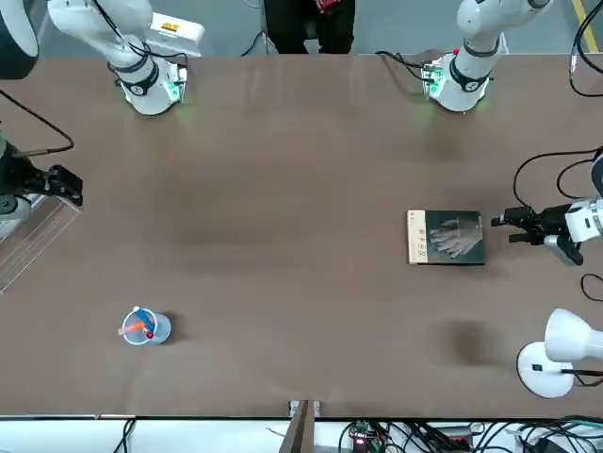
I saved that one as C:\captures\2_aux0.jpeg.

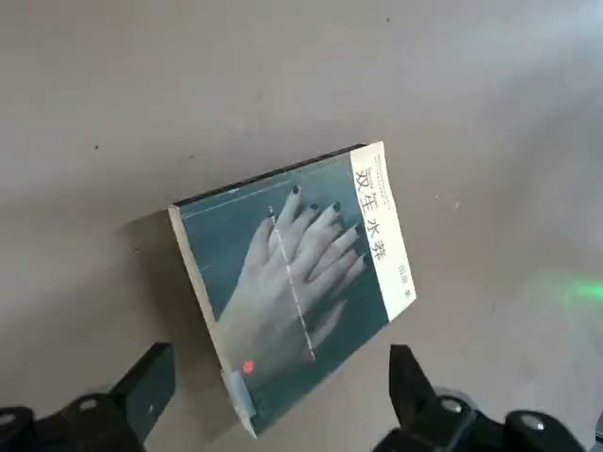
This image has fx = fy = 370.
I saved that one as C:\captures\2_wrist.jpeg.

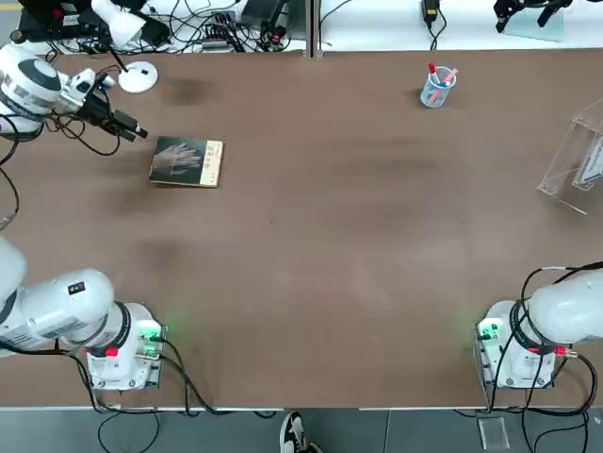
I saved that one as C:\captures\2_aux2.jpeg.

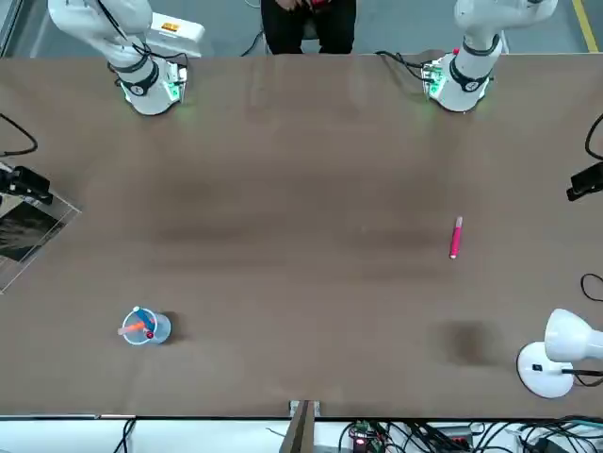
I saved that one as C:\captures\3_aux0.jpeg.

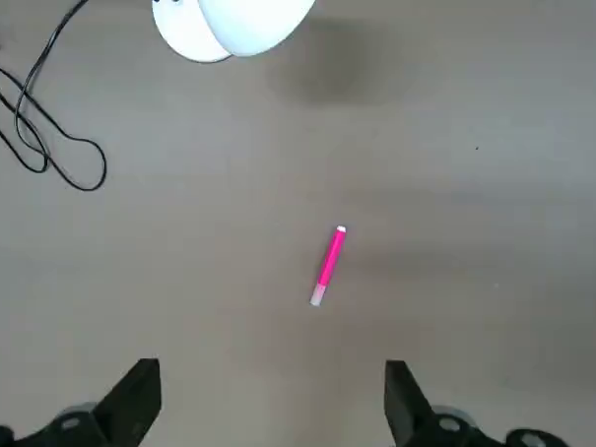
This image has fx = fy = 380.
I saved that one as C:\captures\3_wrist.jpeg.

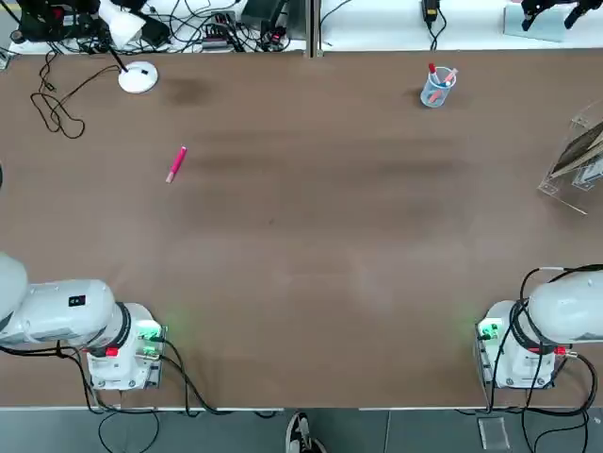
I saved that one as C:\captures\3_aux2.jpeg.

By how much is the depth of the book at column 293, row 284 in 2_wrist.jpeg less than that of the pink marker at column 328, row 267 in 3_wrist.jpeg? 32.9 cm.
